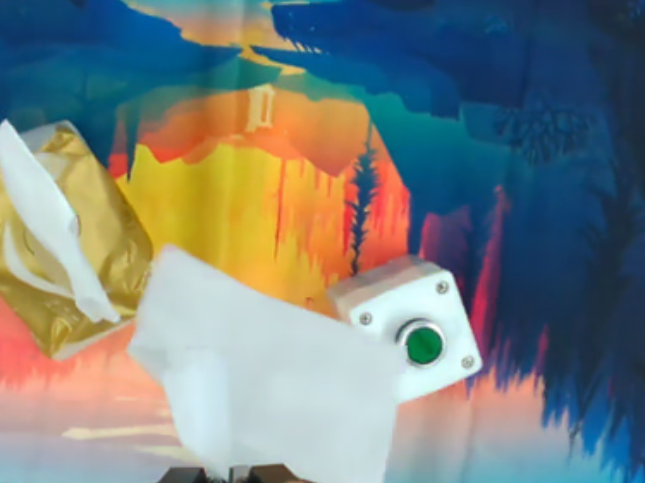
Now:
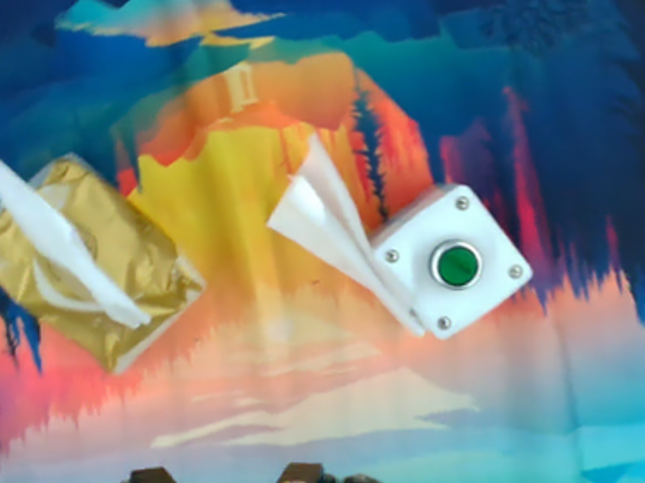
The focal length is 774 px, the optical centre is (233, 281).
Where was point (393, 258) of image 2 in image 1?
[365, 321]
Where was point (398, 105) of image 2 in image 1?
[398, 171]
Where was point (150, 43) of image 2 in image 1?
[185, 36]
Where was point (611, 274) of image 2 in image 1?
[531, 376]
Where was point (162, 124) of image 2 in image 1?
[170, 120]
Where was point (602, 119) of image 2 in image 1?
[568, 239]
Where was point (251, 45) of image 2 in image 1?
[282, 71]
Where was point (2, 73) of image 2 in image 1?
[18, 15]
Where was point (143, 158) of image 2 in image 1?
[140, 148]
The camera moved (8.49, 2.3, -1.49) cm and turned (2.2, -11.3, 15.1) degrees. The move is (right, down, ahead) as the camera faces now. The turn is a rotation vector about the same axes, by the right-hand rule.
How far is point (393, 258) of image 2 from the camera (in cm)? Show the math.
Same point in image 1: (365, 321)
Lens distortion: small
Corrected for the turn = (365, 321) rotated by (-2.2, 11.3, -15.1) degrees = (539, 295)
Parallax in x = 539 − 393 = 146 px
Pixels from centre = 539 − 233 = 306 px
Depth = (focal length × move right − pixels from centre × move ahead) / parallax = (774 × 8.49 − 306 × (-1.49)) / 146 = (6571.26 − (-455.94)) / 146 = 7027.2 / 146 = 48.1 cm
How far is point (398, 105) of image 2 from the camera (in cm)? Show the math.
Same point in image 1: (398, 171)
Lens distortion: small
Corrected for the turn = (398, 171) rotated by (-2.2, 11.3, -15.1) degrees = (530, 133)
Parallax in x = 530 − 398 = 132 px
Pixels from centre = 530 − 233 = 297 px
Depth = (focal length × move right − pixels from centre × move ahead) / parallax = (774 × 8.49 − 297 × (-1.49)) / 132 = (6571.26 − (-442.53)) / 132 = 7013.79 / 132 = 53.1 cm
